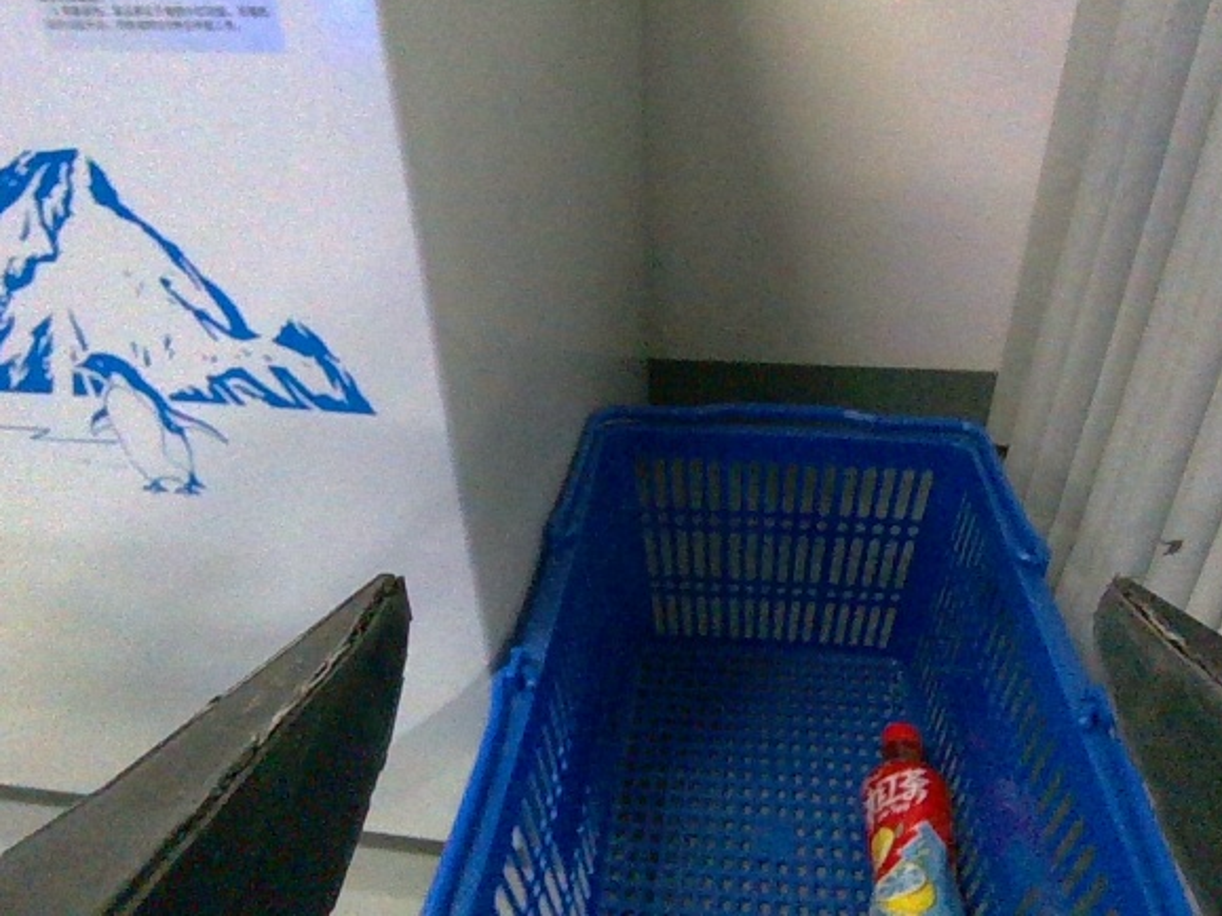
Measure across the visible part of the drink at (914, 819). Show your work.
Real size ≈ 6.3 cm
Endpoints: (865, 822), (949, 817)
Apparent size = √((949 - 865)² + (822 - 817)²) = 84 px
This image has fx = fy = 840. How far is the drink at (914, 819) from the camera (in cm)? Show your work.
Depth = focal length · real size / apparent size = 840 · 6.3 / 84 = 63.0 cm
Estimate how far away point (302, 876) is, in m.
0.08
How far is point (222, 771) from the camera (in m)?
0.07
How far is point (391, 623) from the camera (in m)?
0.09
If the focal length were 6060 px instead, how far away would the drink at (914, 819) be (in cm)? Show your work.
Depth = focal length · real size / apparent size = 6060 · 6.3 / 84 = 454.5 cm
